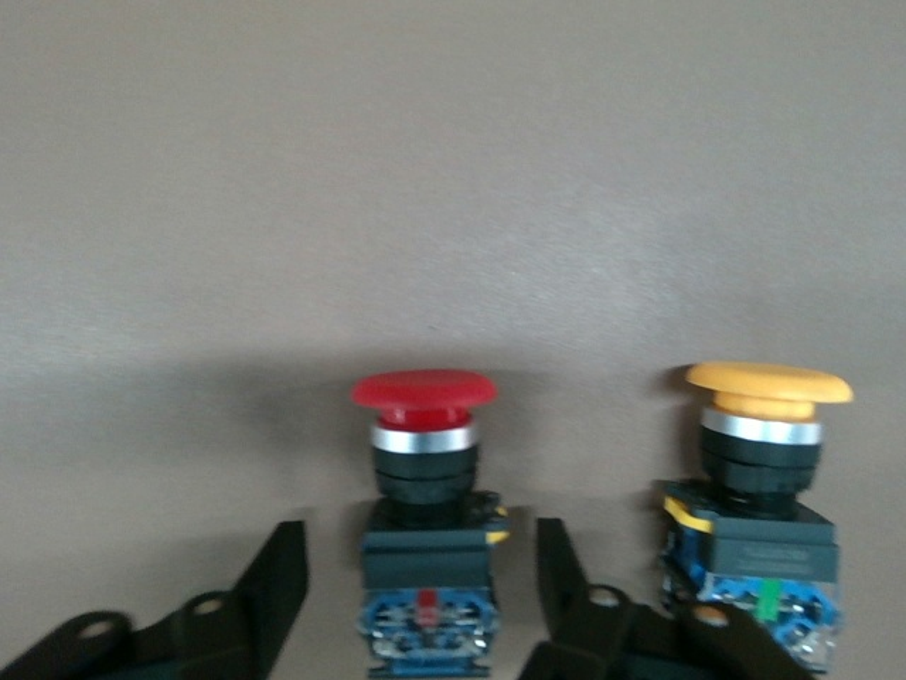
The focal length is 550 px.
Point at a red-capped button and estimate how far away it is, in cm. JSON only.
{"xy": [432, 400], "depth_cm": 13.8}
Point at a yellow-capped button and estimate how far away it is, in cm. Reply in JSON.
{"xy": [750, 390], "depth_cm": 14.1}
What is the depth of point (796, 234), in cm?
16.5
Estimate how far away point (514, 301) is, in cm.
16.5
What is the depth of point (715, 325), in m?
0.17
